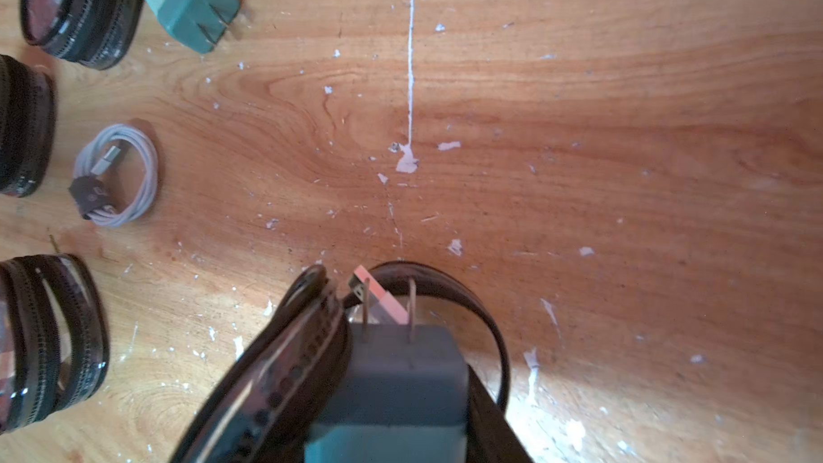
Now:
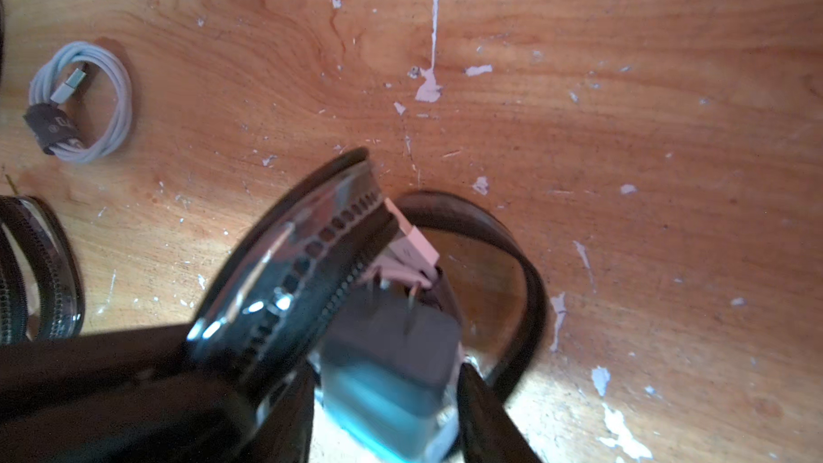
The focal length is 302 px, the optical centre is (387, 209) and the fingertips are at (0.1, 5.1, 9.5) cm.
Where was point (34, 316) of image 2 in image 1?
[65, 363]
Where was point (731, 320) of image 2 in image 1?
[692, 377]
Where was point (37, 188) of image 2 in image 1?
[75, 247]
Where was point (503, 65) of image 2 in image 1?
[469, 141]
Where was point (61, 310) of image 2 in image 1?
[89, 360]
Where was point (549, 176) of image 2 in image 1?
[515, 239]
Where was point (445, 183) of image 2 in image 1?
[424, 245]
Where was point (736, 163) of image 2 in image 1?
[681, 228]
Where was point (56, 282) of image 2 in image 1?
[86, 334]
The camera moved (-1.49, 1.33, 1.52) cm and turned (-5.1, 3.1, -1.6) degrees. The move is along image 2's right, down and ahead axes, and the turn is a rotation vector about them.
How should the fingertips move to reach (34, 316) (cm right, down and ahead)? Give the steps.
In image 1: (65, 363)
Lens distortion: small, but non-square pixels can throw off triangulation
Depth ≈ 17.7 cm
Right of the camera ≈ -20.7 cm
Down from the camera ≈ 5.9 cm
From the fingertips = (right, down, depth) − fingertips = (-20.7, 5.9, 17.7) − (0.1, 5.1, 9.5) = (-20.8, 0.8, 8.2) cm
Between the fingers? no
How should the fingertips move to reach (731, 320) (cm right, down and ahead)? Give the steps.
In image 1: (692, 377)
Lens distortion: small
Corrected for the turn = (692, 377) rotated by (5.1, -3.1, 1.6) degrees = (645, 344)
Parallax in x = 645 − 731 = -86 px
Pixels from centre = 645 − 387 = 258 px
Depth = (focal length × move right − pixels from centre × move ahead) / parallax = (302 × (-1.49) − 258 × 1.52) / (-86) = (-449.98 − 392.16) / (-86) = -842.14 / (-86) = 9.8 cm
Right of the camera ≈ 11.2 cm
Down from the camera ≈ 3.4 cm
From the fingertips = (right, down, depth) − fingertips = (11.2, 3.4, 9.8) − (0.1, 5.1, 9.5) = (11.1, -1.7, 0.3) cm
Between the fingers? no
